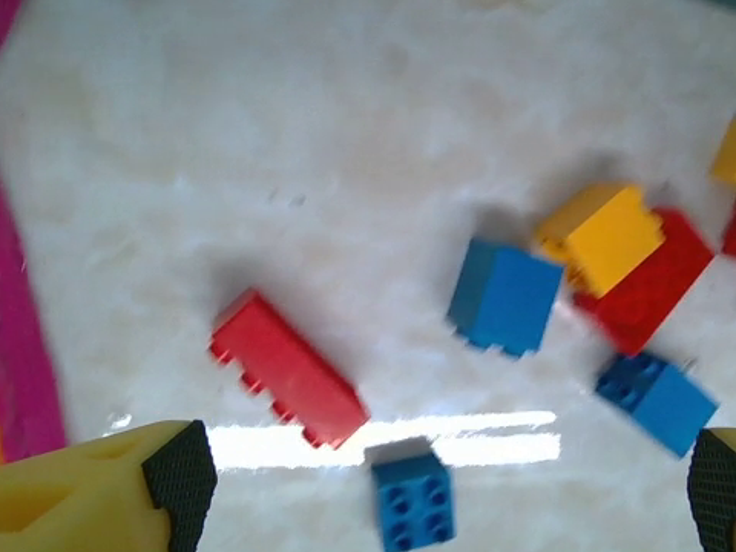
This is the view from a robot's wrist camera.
<question>Suppose a detector swapped the horizontal pixel positions of the long red brick at pixel (290, 370) and the small blue brick at pixel (414, 500), with x growing rightward. Would the x-value it gives the long red brick at pixel (290, 370) be too small or too large?
[1] too small
[2] too large</question>
<answer>2</answer>
<question>When a scanner sweeps this picture from top to bottom, does it reach the long red brick at pixel (290, 370) later than the small blue brick at pixel (414, 500)?
[1] no
[2] yes</question>
<answer>1</answer>
<question>In a mirror-image copy of this picture, where would the small blue brick at pixel (414, 500) be relative to the long red brick at pixel (290, 370): left or right?
[1] right
[2] left</question>
<answer>2</answer>
<question>Going from the bottom of the image toward the top, which do you get to later: the long red brick at pixel (290, 370) or the small blue brick at pixel (414, 500)?
[1] the small blue brick
[2] the long red brick</question>
<answer>2</answer>
